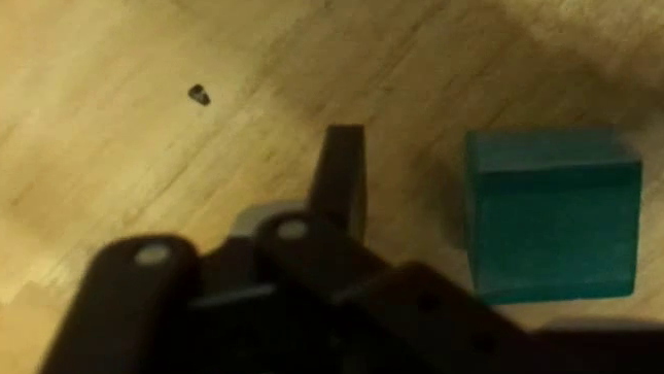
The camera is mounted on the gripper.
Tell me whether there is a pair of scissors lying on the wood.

No, there isn't.

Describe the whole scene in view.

A dark gripper reaches in from the bottom of the view over a light wooden surface. A teal block sits to the right, and a small dark mark or speck is on the wood at the upper left.

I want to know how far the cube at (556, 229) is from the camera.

Maybe 174 mm.

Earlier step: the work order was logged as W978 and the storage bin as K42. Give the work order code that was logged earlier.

The work order code was W978.

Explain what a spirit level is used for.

A spirit level is used to check whether a surface is perfectly horizontal or vertical.

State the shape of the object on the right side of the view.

Roughly a cube.

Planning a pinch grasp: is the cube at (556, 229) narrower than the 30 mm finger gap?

Nope.

